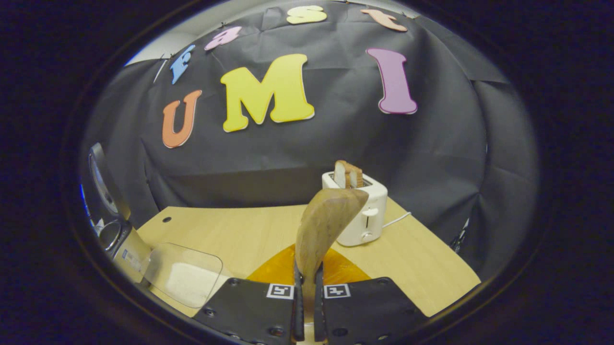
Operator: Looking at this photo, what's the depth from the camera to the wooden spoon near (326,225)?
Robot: Close to 0.083 m.
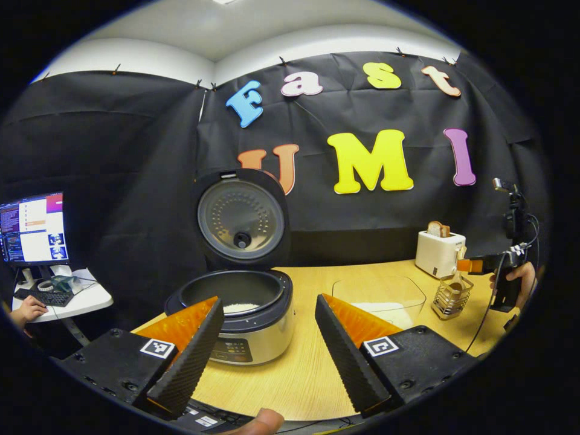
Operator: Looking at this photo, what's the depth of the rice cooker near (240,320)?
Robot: Close to 0.208 m.
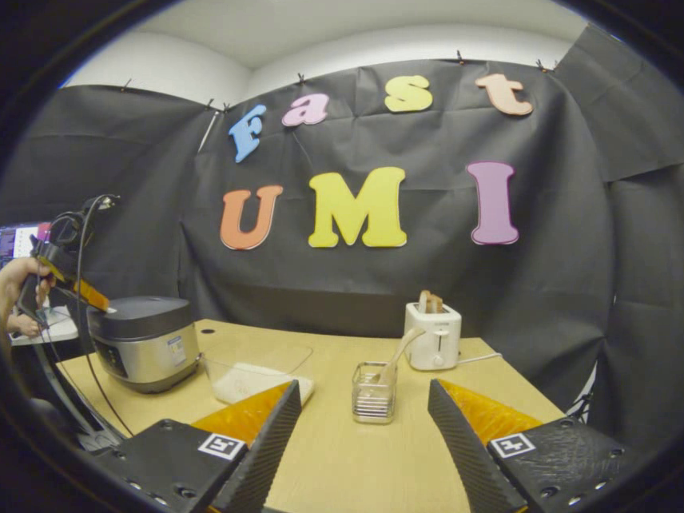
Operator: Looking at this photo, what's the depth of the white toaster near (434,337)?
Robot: Close to 0.562 m.
